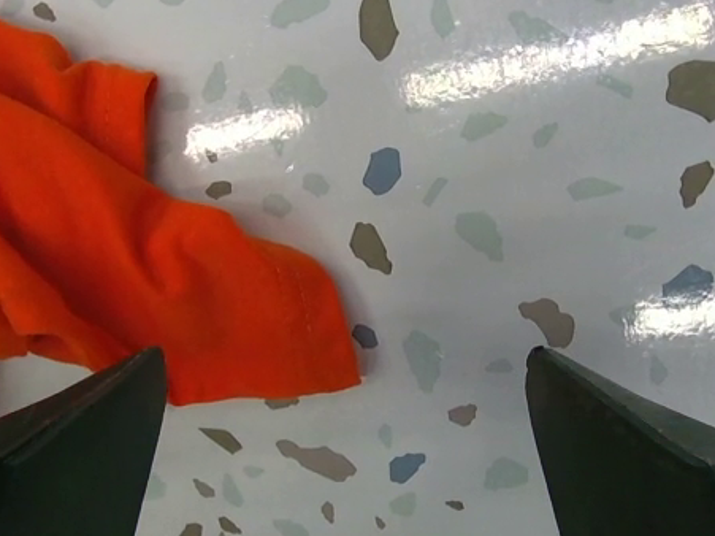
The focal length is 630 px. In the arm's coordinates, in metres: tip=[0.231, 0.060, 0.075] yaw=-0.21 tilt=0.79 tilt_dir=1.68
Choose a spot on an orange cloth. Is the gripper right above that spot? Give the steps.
Orange cloth: at (0, 230)
Going straight down, the gripper lands at: (405, 315)
Gap right in the image ≈ -0.130 m
Gap up in the image ≈ 0.030 m
Image right, in the arm's axes = (cos(yaw), sin(yaw)) = (cos(-0.21), sin(-0.21)) = (0.978, -0.208)
Image up, in the arm's axes = (-sin(yaw), cos(yaw)) = (0.208, 0.978)
Move = gap right × image right + gap up × image up = -0.130 × (0.978, -0.208) + 0.030 × (0.208, 0.978) = (-0.121, 0.056) m
New position = tip + move = (0.231, 0.060) + (-0.121, 0.056) = (0.110, 0.116) m
Length of the move = √((-0.121)² + 0.056²) = 0.133 m
Lined up (within 0.02 m)? 0.133 ≥ 0.02, so no
